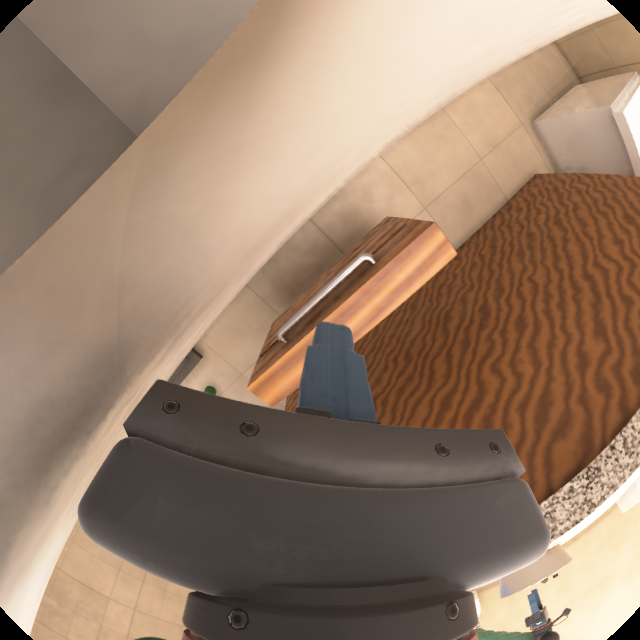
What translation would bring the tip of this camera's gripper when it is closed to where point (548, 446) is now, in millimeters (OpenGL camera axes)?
(330, -176, -91)

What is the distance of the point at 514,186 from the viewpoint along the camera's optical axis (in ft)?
2.414

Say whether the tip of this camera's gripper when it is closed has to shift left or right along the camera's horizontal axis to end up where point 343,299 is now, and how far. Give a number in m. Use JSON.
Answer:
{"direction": "right", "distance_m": 0.032}

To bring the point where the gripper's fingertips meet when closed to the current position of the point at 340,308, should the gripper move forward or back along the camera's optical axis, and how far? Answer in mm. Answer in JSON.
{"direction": "forward", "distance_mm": 270}

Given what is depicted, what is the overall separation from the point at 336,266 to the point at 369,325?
27.5 cm

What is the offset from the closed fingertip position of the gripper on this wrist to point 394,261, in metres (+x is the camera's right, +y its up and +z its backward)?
(0.111, 0.103, -0.237)

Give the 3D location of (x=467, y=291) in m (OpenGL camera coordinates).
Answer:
(0.421, 0.081, -0.655)

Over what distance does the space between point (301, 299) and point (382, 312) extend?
31.5 centimetres

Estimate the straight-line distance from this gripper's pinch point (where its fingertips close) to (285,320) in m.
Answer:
0.489

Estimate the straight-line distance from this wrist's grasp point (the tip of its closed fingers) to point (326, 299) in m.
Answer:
0.359

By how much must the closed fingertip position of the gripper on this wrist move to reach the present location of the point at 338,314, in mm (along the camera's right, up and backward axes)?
(24, 20, -274)

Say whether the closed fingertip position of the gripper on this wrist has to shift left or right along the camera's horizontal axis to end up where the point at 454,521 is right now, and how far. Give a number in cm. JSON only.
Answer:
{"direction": "right", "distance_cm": 2.2}

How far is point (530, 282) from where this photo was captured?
0.473 metres

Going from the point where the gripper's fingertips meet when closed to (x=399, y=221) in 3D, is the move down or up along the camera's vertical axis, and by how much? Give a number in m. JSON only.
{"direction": "up", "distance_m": 0.225}

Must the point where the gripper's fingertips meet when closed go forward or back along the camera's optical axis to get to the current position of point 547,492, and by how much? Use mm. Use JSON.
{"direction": "forward", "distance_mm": 45}

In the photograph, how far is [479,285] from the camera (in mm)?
628

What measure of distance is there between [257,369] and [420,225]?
422mm

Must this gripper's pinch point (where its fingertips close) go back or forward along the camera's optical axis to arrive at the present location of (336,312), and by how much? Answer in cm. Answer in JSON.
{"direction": "forward", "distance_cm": 27.3}

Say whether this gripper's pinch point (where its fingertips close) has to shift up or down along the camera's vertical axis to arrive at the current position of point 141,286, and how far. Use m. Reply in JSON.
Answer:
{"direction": "up", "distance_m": 0.016}

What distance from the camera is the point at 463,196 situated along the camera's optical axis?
774mm
